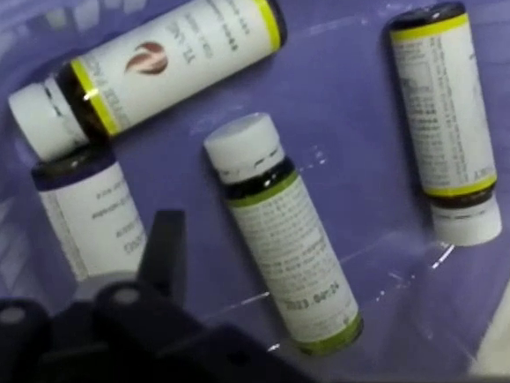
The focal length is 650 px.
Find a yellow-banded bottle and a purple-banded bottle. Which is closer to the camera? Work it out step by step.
Yellow-banded bottle: at (446, 118), depth: about 20.6 cm
Purple-banded bottle: at (92, 215), depth: about 18.1 cm
Depths: 18.1 < 20.6
Closer to the camera: purple-banded bottle
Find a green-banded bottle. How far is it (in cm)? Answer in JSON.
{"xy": [295, 251], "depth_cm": 19.7}
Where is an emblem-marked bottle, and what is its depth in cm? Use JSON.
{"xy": [177, 56], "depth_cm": 18.0}
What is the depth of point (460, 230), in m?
0.219
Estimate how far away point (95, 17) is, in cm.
19.1
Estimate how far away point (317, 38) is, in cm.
21.4
